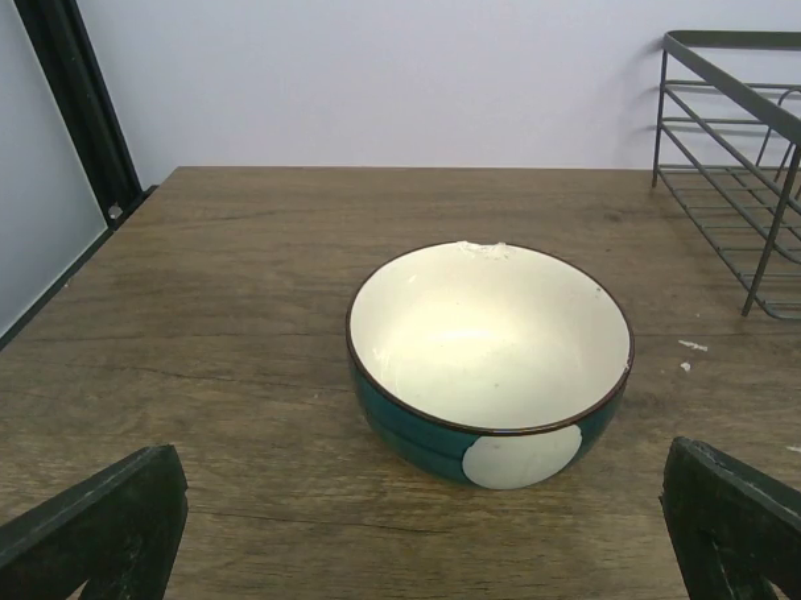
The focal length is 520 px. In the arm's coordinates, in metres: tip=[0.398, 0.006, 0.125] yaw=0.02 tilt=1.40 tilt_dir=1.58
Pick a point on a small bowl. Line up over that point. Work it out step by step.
Small bowl: pixel (491, 352)
Going straight down, the gripper lands: below the image
Gap right in the image ≈ 0.037 m
Gap up in the image ≈ 0.132 m
Image right, in the arm's axes = (cos(yaw), sin(yaw)) = (cos(0.02), sin(0.02)) = (1.000, 0.020)
Image up, in the arm's axes = (-sin(yaw), cos(yaw)) = (-0.020, 1.000)
Move = gap right × image right + gap up × image up = 0.037 × (1.000, 0.020) + 0.132 × (-0.020, 1.000) = (0.034, 0.133) m
Goal = tip + move = (0.398, 0.006) + (0.034, 0.133) = (0.432, 0.139) m
Length of the move = √(0.034² + 0.133²) = 0.137 m
Lined up before moving (within 0.02 m)? 0.137 ≥ 0.02, so no
